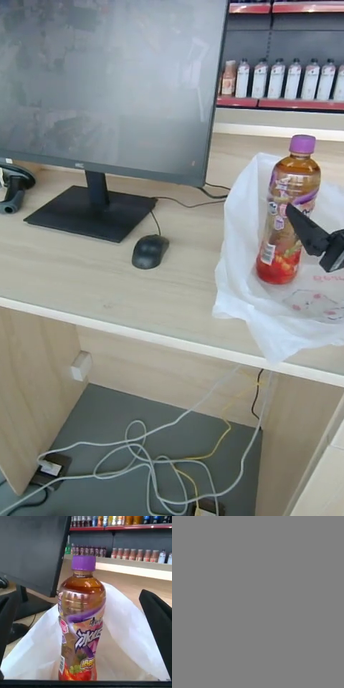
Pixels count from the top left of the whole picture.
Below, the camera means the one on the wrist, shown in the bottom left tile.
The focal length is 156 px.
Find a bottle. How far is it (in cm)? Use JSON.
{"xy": [80, 626], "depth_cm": 19.4}
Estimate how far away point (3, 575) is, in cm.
55.2
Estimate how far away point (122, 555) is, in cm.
186.4
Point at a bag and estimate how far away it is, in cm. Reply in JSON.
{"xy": [126, 635], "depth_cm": 27.0}
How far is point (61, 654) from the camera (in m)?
0.24
